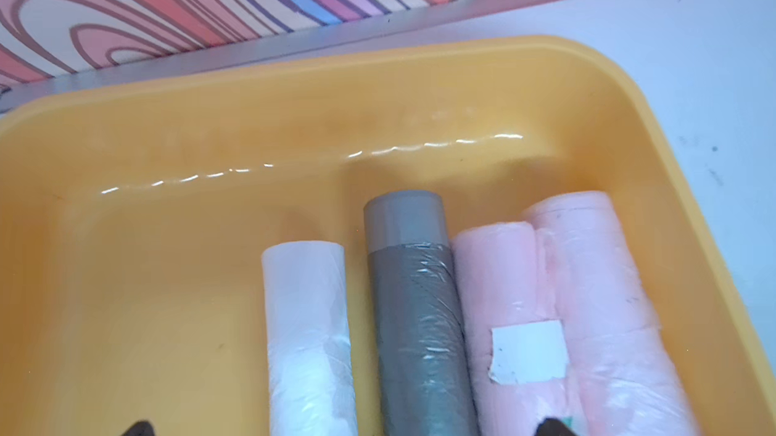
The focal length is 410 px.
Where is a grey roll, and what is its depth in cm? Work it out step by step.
Pixel: (426, 363)
Edges: (379, 363), (465, 356)
Span in pixels = √((465 − 379)² + (363 − 356)²) = 86 px
Physical span ≈ 4.3 cm
Distance from the camera = focal length × physical span ÷ span in pixels = 410 × 4.3 ÷ 86 = 20.5 cm
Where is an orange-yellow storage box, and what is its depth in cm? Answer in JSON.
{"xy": [323, 67], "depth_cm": 21.9}
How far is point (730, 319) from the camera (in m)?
0.182
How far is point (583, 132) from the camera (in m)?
0.251
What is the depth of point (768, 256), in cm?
26.0
